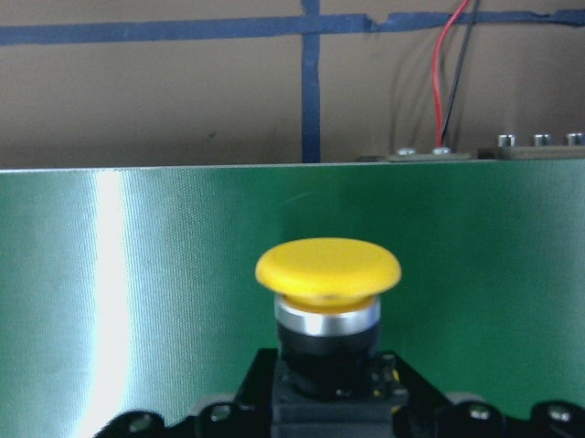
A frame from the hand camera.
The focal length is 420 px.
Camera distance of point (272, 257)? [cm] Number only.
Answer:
14
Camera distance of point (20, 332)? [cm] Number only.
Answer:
18
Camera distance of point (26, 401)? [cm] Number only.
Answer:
19
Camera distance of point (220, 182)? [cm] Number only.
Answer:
17
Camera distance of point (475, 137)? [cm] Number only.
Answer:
24
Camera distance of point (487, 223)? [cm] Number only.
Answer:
17
